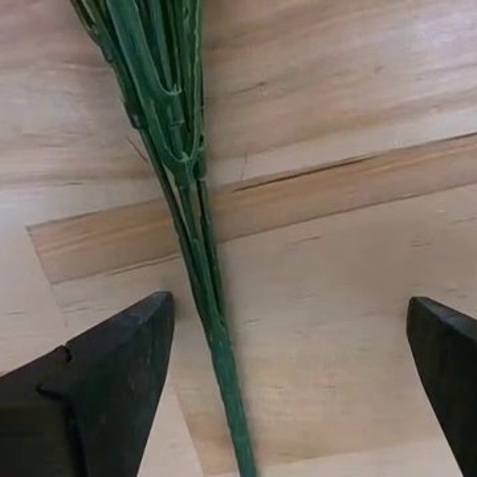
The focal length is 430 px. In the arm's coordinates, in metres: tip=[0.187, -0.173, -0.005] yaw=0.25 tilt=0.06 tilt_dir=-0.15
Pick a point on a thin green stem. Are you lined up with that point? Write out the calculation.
Thin green stem: pixel (210, 278)
Going straight down, the gripper lands at: (296, 311)
Error right in the image ≈ -0.022 m
Error up in the image ≈ 0.011 m
Image right, in the arm's axes = (cos(yaw), sin(yaw)) = (cos(0.25), sin(0.25)) = (0.969, 0.247)
Image up, in the arm's axes = (-sin(yaw), cos(yaw)) = (-0.247, 0.969)
Move = error right · image right + error up · image up = -0.022 · (0.969, 0.247) + 0.011 · (-0.247, 0.969) = (-0.024, 0.005) m
New position = tip + move = (0.187, -0.173) + (-0.024, 0.005) = (0.163, -0.168) m
Distance to move = √((-0.024)² + 0.005²) = 0.025 m
Lined up (within 0.02 m)? 0.025 ≥ 0.02, so no
